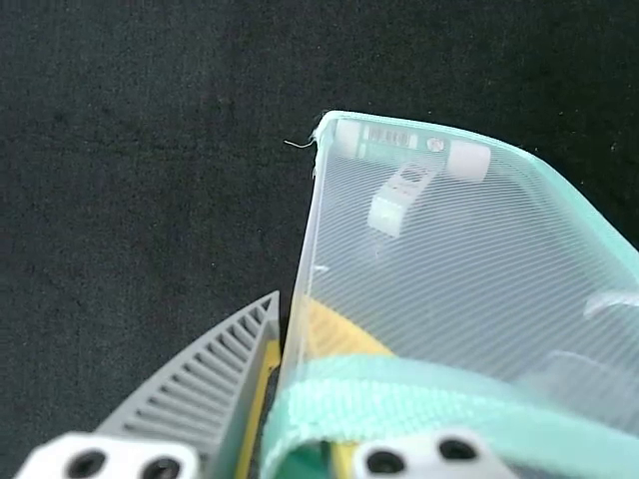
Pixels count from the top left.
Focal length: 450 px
If I drew a straight line from the point at column 154, row 142 to the point at column 109, row 250, how long would it be (centimeters)? Round it. Format: JSON
Answer:
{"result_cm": 8}
Estimate the true distance between the point at column 287, row 202 and the point at column 37, row 348. Measure in centimeters. Round it. Format: JSON
Answer:
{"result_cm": 19}
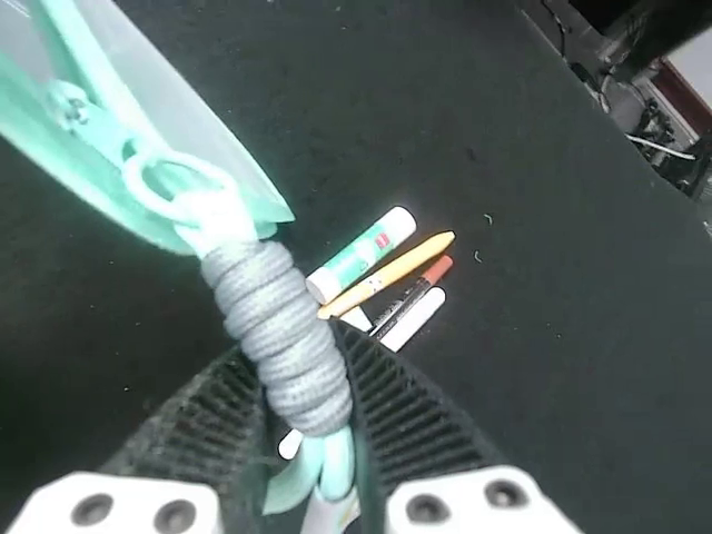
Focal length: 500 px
If I drew a straight line from the point at column 467, row 354 to the point at column 164, row 478, how long would it be (centimeters)? Round it. Format: JSON
Answer:
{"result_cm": 28}
Estimate the true distance between the point at column 575, row 217 and the point at column 286, row 140. Measure in centimeters. Round it. Format: JSON
Answer:
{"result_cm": 23}
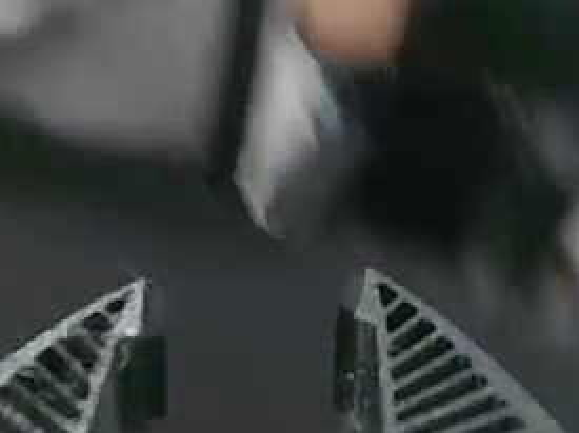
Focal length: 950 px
If I drew a straight line from the point at column 110, row 209 to the point at column 542, row 347, how long would it be (centimeters)? Round it. Format: JSON
Answer:
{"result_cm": 24}
Estimate the true distance between the point at column 190, row 181 and the point at column 481, row 312. Measure in centimeters. Round it. Format: JSON
Answer:
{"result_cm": 17}
